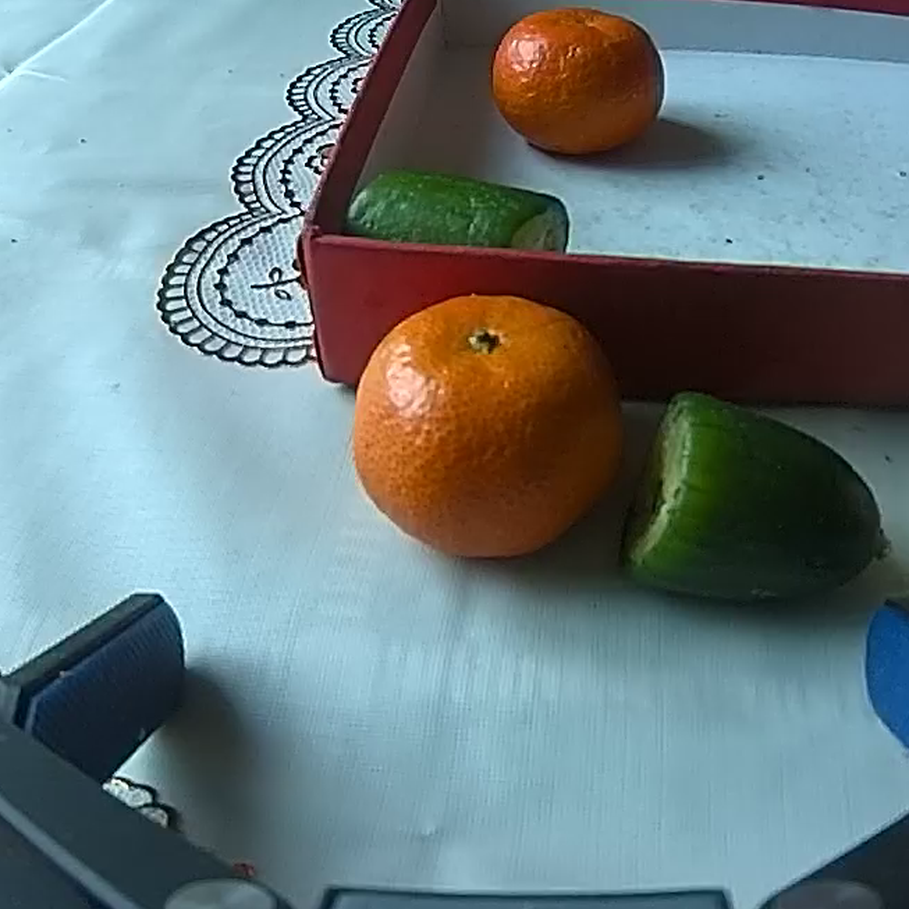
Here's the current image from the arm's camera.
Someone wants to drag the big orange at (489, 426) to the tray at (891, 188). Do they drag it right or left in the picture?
Right
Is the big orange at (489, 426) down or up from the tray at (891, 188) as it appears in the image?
Down
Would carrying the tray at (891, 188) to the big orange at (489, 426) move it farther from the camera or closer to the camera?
Closer
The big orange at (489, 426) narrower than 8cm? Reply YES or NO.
YES
